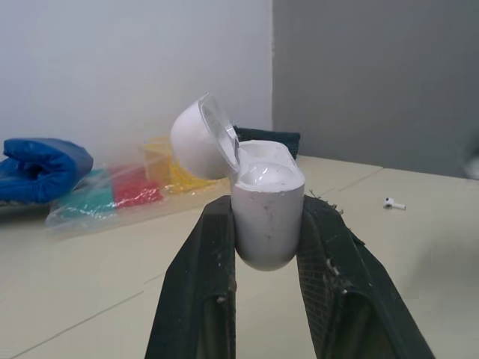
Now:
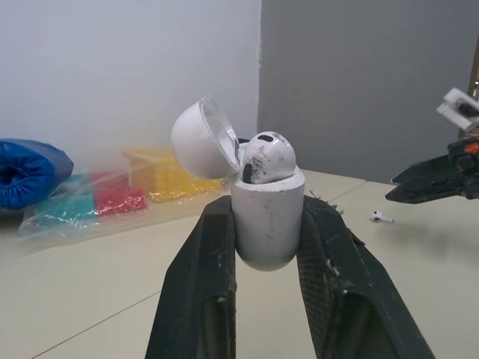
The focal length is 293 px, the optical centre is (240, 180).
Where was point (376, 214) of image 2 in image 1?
[387, 201]
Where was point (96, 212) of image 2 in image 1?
[114, 204]
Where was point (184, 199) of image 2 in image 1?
[198, 190]
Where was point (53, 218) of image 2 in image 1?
[76, 210]
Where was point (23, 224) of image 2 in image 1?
[49, 216]
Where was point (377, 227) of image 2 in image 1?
[389, 214]
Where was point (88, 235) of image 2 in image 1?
[108, 226]
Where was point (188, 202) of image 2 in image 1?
[202, 193]
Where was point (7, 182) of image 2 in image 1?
[34, 178]
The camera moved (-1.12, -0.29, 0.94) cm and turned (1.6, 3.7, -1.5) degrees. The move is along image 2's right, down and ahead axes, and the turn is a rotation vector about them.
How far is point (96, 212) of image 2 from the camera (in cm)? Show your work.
Match in image 1: (114, 204)
Lens distortion: small
Without the rotation = (114, 204) rotated by (-1.6, -3.7, 1.5) degrees = (90, 209)
Parallax in x = 90 - 96 = -6 px, too small to triangulate
Depth ≈ 39.7 cm
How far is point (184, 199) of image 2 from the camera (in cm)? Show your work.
Match in image 1: (198, 190)
Lens distortion: small
Without the rotation = (198, 190) rotated by (-1.6, -3.7, 1.5) degrees = (178, 197)
Parallax in x = 178 - 184 = -6 px, too small to triangulate
Depth ≈ 48.2 cm
